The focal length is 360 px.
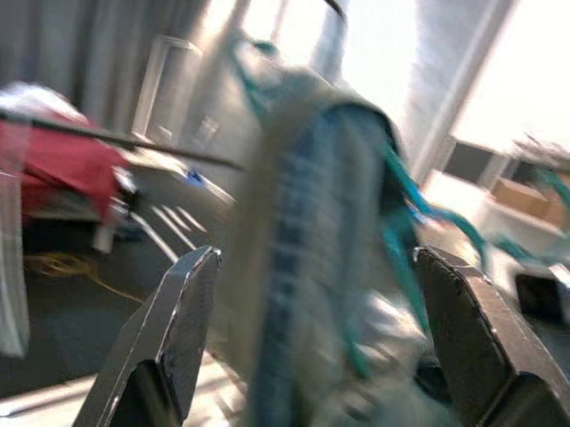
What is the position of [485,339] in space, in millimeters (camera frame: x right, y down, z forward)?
(40, 25, 73)

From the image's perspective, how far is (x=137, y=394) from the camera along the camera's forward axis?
6.5 centimetres

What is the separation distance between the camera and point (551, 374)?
6.7cm

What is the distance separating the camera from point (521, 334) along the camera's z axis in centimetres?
6.8

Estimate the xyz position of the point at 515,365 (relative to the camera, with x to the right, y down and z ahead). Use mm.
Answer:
(40, 27, 64)

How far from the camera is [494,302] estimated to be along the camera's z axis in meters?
0.08

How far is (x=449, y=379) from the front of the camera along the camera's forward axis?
83 millimetres

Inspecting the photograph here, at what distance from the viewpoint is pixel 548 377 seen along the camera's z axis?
0.07 m

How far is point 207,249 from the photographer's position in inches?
4.13

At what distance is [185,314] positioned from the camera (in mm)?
79

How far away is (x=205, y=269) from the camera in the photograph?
0.10 meters

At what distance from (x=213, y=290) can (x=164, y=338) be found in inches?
1.57

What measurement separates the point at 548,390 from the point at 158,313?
2.93 inches

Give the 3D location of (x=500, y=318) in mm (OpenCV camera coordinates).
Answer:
(42, 21, 73)
